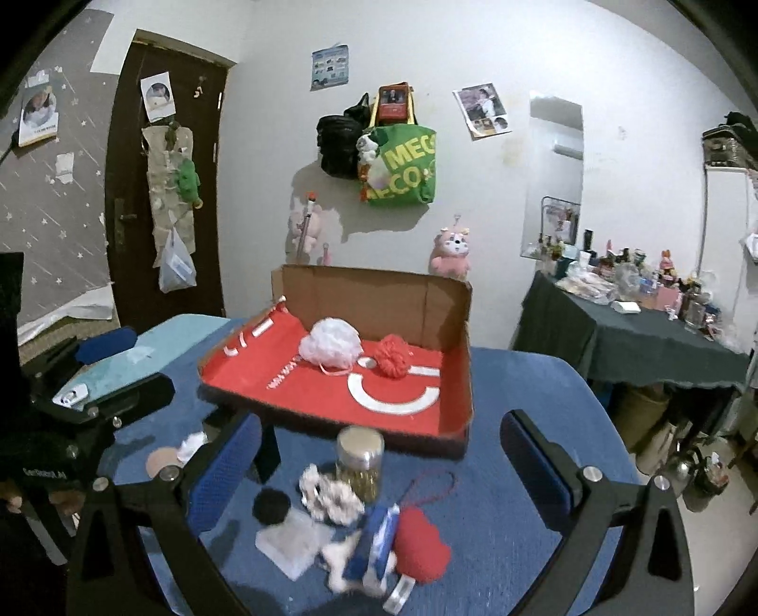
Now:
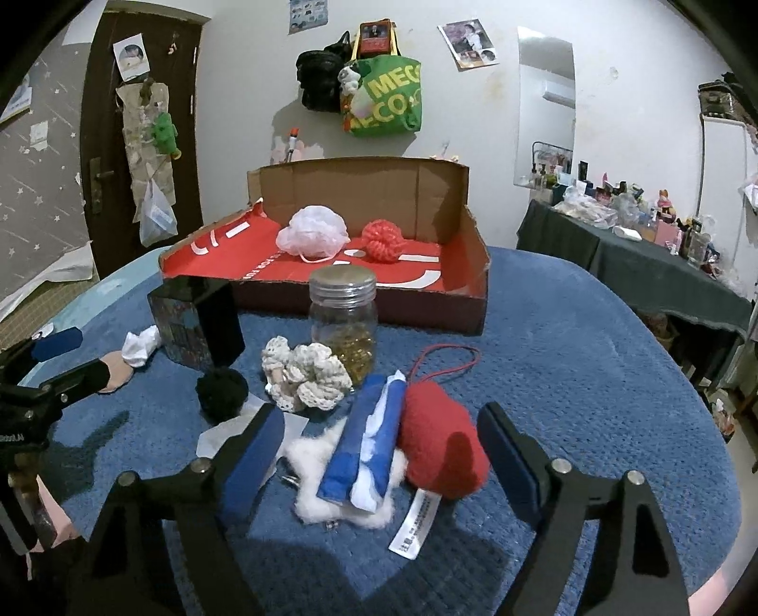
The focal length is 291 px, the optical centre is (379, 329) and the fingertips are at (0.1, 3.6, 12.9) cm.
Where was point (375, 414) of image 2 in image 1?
[379, 534]
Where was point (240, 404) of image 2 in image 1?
[286, 513]
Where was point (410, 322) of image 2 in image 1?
[409, 449]
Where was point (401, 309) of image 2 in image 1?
[402, 443]
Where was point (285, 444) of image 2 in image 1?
[320, 547]
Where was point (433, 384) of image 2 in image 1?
[419, 511]
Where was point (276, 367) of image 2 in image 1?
[310, 490]
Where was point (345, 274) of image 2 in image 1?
[363, 443]
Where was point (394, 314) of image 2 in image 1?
[397, 444]
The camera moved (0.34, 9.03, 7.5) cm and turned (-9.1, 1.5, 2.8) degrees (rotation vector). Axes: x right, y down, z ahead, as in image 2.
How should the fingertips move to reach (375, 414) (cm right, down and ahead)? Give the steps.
Match in image 1: (379, 534)
Lens distortion: too large to triangulate
Depth ≈ 14.1 cm
Right of the camera ≈ -0.2 cm
Down from the camera ≈ 4.3 cm
From the fingertips = (right, down, depth) - fingertips = (-0.2, 4.3, 14.1) - (0.1, 3.6, 12.9) = (-0.3, 0.7, 1.2) cm
Between the fingers? maybe
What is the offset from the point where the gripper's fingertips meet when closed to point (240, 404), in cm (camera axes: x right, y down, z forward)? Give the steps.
Match in image 1: (286, 513)
Lens distortion: too large to triangulate
Depth ≈ 16.4 cm
Right of the camera ≈ -8.8 cm
Down from the camera ≈ 4.8 cm
From the fingertips = (right, down, depth) - fingertips = (-8.8, 4.8, 16.4) - (0.1, 3.6, 12.9) = (-8.9, 1.2, 3.5) cm
Between the fingers? no
